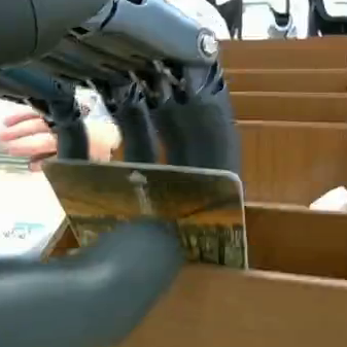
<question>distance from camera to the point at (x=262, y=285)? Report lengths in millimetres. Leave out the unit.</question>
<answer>117</answer>
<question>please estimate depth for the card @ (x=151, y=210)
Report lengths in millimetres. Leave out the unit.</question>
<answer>117</answer>
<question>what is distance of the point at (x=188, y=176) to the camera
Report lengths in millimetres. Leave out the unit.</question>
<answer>105</answer>
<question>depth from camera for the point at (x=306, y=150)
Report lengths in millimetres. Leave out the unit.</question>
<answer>177</answer>
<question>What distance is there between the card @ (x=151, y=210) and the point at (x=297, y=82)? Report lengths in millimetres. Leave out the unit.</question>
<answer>127</answer>
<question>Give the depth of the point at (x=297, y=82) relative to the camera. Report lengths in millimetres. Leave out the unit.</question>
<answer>212</answer>
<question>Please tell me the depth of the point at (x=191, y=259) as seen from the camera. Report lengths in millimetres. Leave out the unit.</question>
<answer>126</answer>
